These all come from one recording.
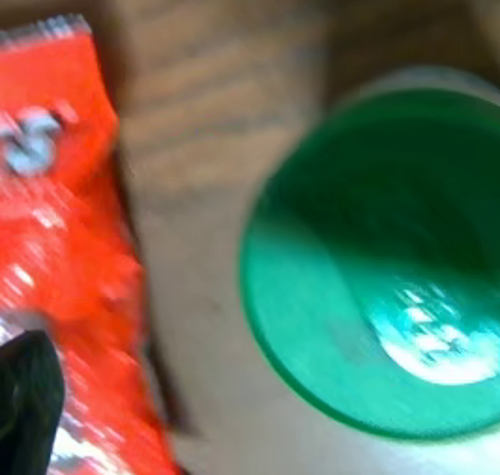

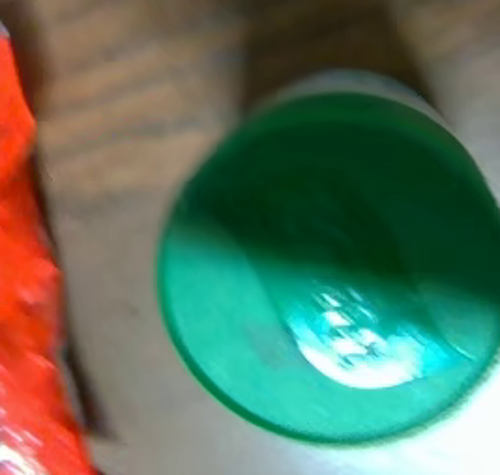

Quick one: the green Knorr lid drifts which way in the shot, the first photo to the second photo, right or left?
Left

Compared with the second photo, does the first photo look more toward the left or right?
Left

